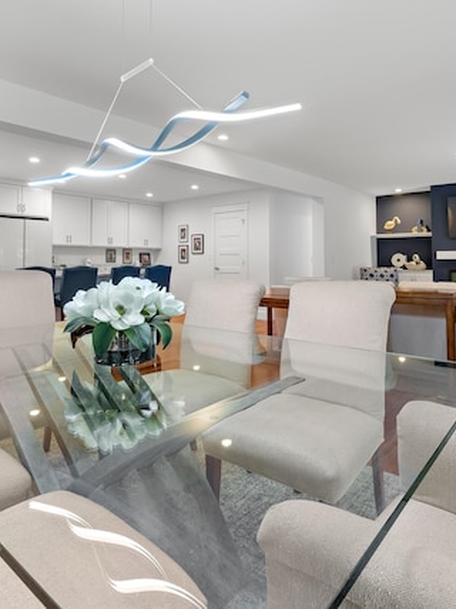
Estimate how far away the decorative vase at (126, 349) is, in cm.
159.6
